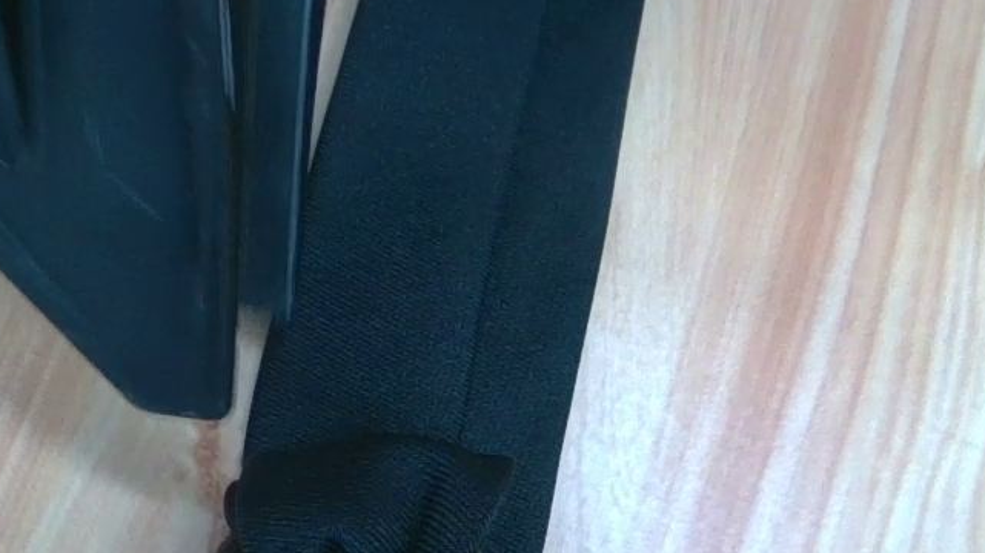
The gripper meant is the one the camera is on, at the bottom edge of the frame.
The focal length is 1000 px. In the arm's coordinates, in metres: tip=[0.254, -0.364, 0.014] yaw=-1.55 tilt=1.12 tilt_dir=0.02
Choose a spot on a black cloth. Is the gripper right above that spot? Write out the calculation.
Black cloth: pixel (415, 384)
Where the gripper would land: (353, 542)
Offset right in the image ≈ 0.009 m
Offset up in the image ≈ 0.025 m
Image right, in the arm's axes = (cos(yaw), sin(yaw)) = (cos(-1.55), sin(-1.55)) = (0.021, -1.000)
Image up, in the arm's axes = (-sin(yaw), cos(yaw)) = (1.000, 0.021)
Move = offset right × image right + offset up × image up = 0.009 × (0.021, -1.000) + 0.025 × (1.000, 0.021) = (0.025, -0.008) m
Target = tip + move = (0.254, -0.364) + (0.025, -0.008) = (0.279, -0.372) m
Distance to move = √(0.025² + (-0.008)²) = 0.026 m
Lined up (within 0.02 m)? 0.026 ≥ 0.02, so no
